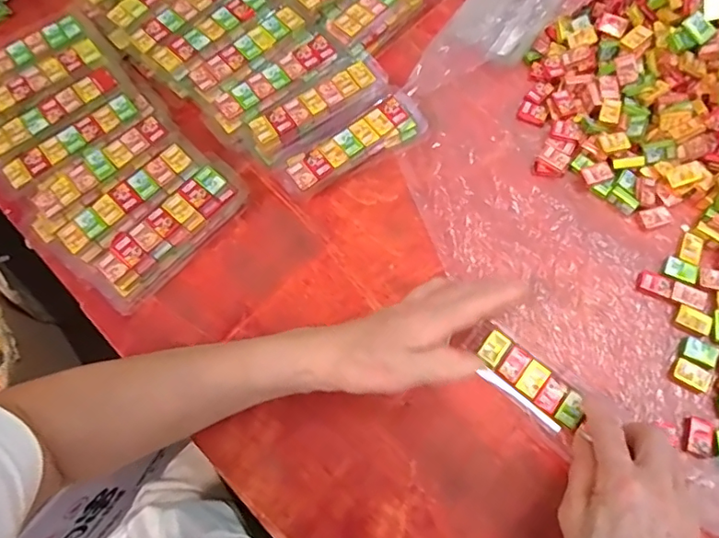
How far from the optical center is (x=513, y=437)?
0.402 metres

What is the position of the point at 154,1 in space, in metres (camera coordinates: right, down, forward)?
(-0.204, -0.268, 0.532)

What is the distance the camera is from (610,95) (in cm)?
46.6

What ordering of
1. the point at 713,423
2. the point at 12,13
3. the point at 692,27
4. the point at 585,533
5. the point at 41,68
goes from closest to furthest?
the point at 585,533
the point at 713,423
the point at 692,27
the point at 41,68
the point at 12,13

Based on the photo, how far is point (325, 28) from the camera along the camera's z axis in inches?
20.06

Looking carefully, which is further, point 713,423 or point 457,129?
point 457,129

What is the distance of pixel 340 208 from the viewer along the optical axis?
1.582ft

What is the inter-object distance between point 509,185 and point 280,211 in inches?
8.15

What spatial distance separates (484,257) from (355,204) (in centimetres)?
12.4

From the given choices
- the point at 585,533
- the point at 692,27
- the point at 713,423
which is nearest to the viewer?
the point at 585,533

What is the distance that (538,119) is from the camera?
48.5cm

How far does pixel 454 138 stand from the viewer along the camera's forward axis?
0.481 metres

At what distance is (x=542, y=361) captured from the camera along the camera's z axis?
16.49 inches

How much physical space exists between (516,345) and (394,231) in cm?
14.0

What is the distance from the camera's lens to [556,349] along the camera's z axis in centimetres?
42.1

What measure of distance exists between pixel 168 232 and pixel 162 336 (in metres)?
0.085

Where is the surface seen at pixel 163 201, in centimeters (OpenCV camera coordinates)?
(-16.3, -5.7, 45.5)

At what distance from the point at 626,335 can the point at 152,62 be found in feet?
1.648

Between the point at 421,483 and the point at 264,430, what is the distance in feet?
0.407

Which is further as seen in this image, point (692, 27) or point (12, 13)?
point (12, 13)

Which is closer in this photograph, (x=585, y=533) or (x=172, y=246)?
(x=585, y=533)

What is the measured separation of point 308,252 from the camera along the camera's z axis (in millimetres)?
463

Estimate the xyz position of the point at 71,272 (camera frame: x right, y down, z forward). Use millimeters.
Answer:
(-241, 2, 466)
